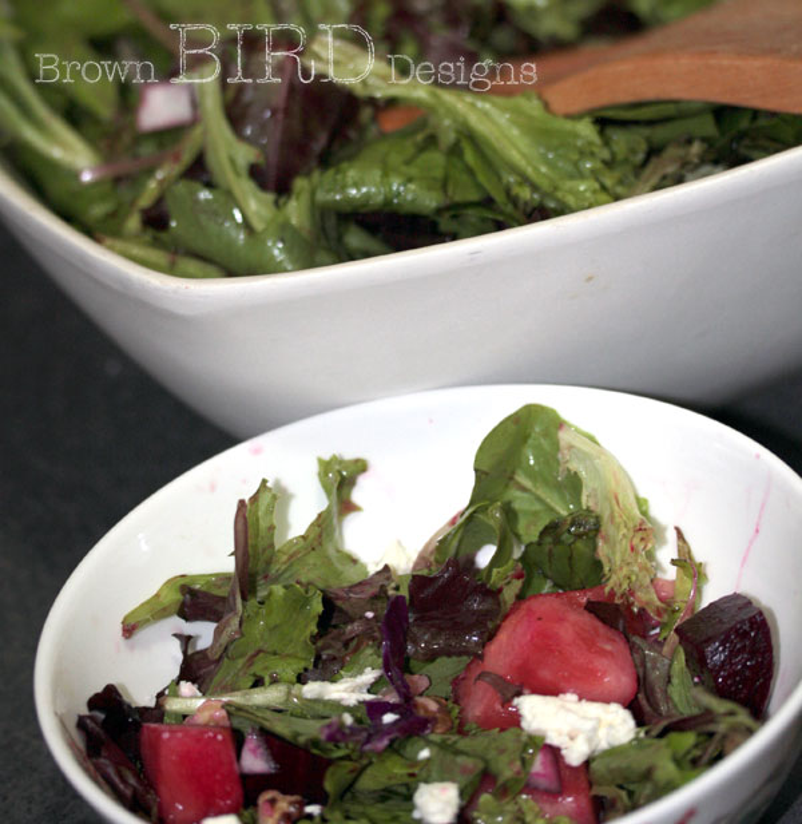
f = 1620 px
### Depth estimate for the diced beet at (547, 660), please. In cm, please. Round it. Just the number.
30

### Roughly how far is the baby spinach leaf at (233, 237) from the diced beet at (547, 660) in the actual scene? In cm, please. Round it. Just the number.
13

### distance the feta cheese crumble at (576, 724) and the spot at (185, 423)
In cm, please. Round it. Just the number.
19

